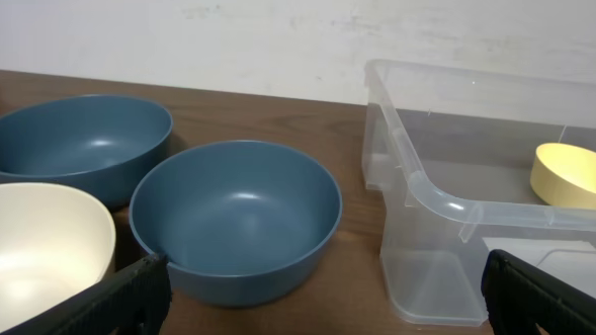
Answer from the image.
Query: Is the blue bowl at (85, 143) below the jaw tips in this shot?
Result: no
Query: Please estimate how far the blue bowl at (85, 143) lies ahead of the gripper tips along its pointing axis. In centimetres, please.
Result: 29.0
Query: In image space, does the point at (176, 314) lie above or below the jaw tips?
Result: below
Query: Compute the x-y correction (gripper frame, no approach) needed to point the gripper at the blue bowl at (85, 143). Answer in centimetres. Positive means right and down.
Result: (-28.6, 9.1)
